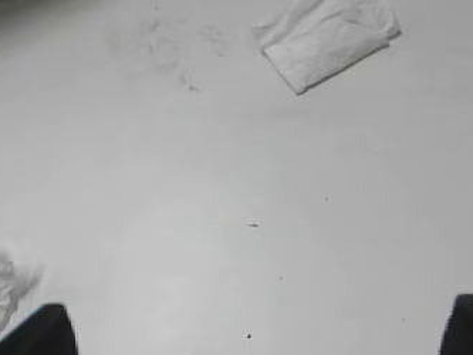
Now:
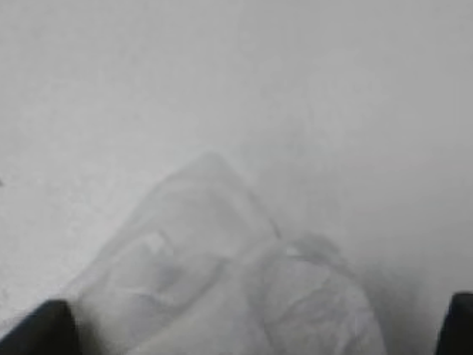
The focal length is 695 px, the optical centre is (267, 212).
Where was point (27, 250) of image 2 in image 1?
[272, 5]
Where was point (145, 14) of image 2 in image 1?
out of view
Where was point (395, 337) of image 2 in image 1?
[394, 14]
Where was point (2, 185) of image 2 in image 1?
out of view
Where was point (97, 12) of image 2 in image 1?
out of view
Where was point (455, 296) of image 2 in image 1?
on the gripper
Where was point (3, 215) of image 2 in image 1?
out of view
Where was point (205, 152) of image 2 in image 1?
out of view
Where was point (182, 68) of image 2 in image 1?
out of view
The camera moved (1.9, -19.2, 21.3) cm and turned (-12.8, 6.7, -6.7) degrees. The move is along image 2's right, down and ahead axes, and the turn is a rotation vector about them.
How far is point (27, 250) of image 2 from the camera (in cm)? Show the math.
Same point in image 1: (272, 5)
Lens distortion: small
Corrected for the turn = (272, 5) rotated by (12.8, -6.7, 6.7) degrees = (223, -183)
Shift in y = -183 - 250 = -433 px
Pixels from centre = -183 - 212 = -395 px
Depth = (focal length * move down - pixels from centre * move ahead) / shift = (695 * (-19.2) - (-395) * 21.3) / (-433) = (-13344 - (-8413.5)) / (-433) = -4930.5 / (-433) = 11.4 cm
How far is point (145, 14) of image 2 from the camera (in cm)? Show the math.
Same point in image 1: out of view, so can't triangulate
Depth by eye ~ 11.9 cm
